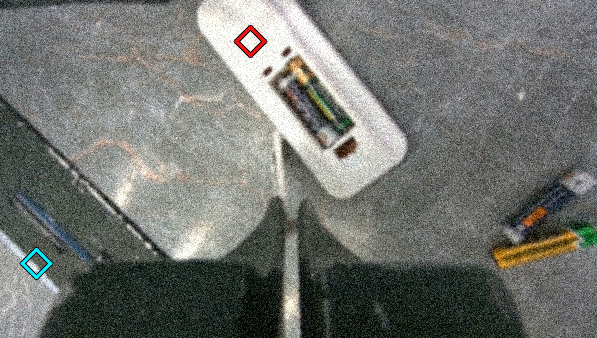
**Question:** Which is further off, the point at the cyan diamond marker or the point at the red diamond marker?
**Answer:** point at the cyan diamond marker

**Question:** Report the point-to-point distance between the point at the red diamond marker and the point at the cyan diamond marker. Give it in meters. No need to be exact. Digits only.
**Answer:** 0.29

